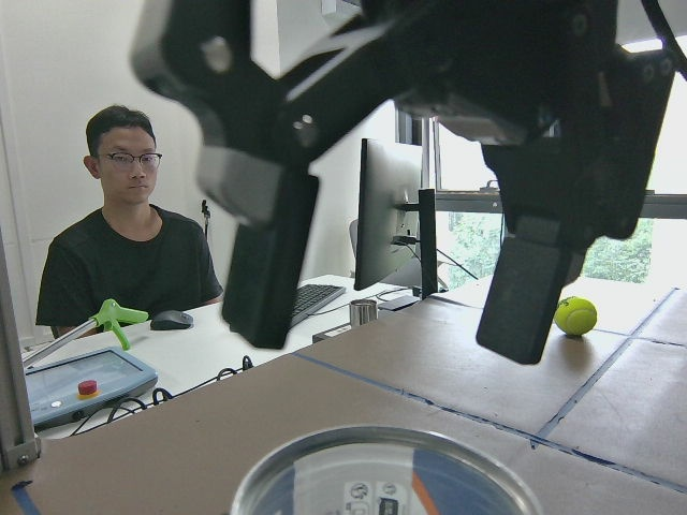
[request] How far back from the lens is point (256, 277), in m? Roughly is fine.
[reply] 0.17
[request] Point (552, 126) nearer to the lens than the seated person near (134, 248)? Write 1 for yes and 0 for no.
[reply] 1
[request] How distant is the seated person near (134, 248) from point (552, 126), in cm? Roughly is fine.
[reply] 143
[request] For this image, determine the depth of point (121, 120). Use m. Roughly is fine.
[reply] 1.35
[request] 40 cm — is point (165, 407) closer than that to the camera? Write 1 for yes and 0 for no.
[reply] 0
